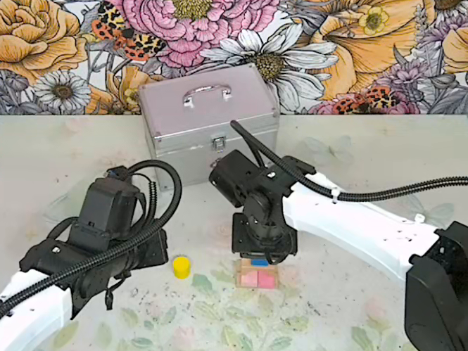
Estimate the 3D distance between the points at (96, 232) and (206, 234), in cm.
43.6
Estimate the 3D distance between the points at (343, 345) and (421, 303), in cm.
40.8
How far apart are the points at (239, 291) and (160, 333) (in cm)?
15.8
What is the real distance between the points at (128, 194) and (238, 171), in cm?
17.3
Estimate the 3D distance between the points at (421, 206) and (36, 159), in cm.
81.2
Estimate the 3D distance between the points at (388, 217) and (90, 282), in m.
0.333
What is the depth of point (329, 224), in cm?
61.6
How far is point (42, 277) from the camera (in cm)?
55.4
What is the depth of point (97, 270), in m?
0.586
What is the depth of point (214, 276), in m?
0.980
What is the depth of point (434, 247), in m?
0.551
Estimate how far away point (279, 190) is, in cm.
65.3
